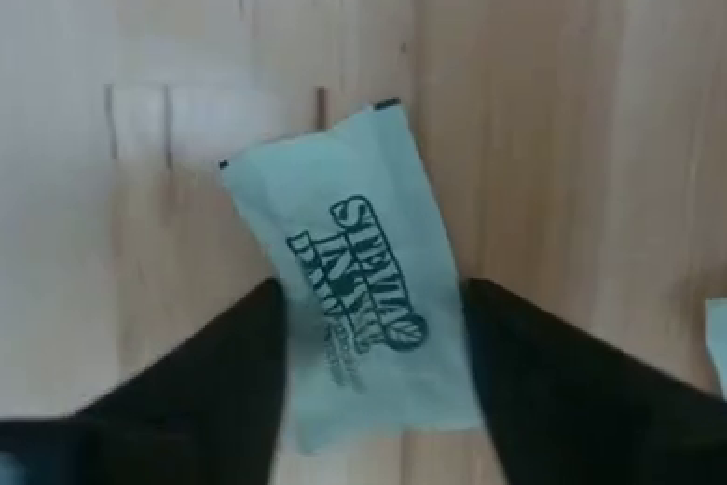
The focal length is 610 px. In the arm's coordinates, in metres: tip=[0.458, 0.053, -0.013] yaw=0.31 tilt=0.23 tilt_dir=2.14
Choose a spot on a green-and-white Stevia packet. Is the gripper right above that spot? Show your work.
Green-and-white Stevia packet: pixel (353, 280)
Where the gripper would land: (384, 306)
Error right in the image ≈ -0.006 m
Error up in the image ≈ 0.008 m
Image right, in the arm's axes = (cos(yaw), sin(yaw)) = (cos(0.31), sin(0.31)) = (0.952, 0.305)
Image up, in the arm's axes = (-sin(yaw), cos(yaw)) = (-0.305, 0.952)
Move = error right · image right + error up · image up = -0.006 · (0.952, 0.305) + 0.008 · (-0.305, 0.952) = (-0.008, 0.006) m
New position = tip + move = (0.458, 0.053) + (-0.008, 0.006) = (0.450, 0.059) m
Length of the move = √((-0.008)² + 0.006²) = 0.010 m
Lined up (within 0.02 m)? 0.010 < 0.02, so yes
